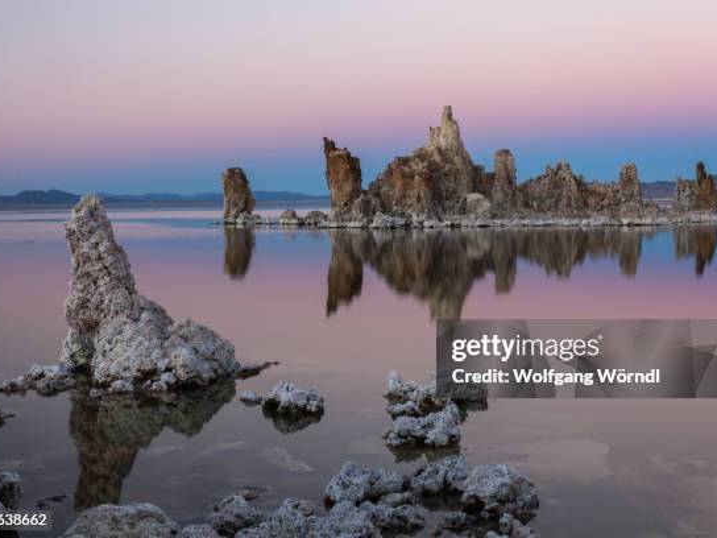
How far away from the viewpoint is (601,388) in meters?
13.6

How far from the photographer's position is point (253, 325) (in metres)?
21.4

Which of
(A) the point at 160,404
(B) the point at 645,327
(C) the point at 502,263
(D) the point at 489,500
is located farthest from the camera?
(C) the point at 502,263

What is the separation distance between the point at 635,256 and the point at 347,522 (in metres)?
38.7

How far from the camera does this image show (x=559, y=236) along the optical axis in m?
64.0

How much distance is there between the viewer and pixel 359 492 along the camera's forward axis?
8641mm

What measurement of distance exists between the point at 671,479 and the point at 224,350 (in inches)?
344

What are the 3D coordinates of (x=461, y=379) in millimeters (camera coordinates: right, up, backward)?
(1726, -1836, -13239)

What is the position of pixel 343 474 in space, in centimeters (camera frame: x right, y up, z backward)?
(-17, -232, -901)

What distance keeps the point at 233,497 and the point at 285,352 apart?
29.8 ft

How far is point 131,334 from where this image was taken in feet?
48.7

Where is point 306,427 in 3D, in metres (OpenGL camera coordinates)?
(-0.77, -2.36, -11.79)

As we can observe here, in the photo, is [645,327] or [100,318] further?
[645,327]

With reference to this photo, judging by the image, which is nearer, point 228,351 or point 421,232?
point 228,351

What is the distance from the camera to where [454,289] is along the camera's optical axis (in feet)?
94.6

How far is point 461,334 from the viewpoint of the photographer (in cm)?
1889

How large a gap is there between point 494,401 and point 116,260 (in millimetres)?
8237

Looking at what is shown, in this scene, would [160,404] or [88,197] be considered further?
[88,197]

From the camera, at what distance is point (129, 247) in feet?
182

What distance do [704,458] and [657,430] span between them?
123 centimetres

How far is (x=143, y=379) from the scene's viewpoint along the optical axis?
14276 millimetres

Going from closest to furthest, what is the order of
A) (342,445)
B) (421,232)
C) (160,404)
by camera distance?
(342,445)
(160,404)
(421,232)

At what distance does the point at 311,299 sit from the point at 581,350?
39.6 feet
